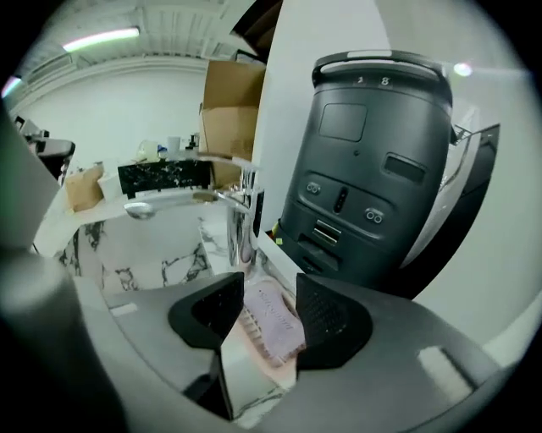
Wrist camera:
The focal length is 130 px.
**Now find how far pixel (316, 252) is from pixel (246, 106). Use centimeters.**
approx 88.4 cm

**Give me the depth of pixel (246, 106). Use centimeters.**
Its depth is about 62.5 cm.

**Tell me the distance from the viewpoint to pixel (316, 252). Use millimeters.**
It's about 517 mm away.

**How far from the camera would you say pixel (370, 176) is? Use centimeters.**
It's about 30.8 cm away.

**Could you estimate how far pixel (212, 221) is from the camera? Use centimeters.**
Roughly 31.0 cm.

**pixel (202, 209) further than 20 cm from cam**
yes

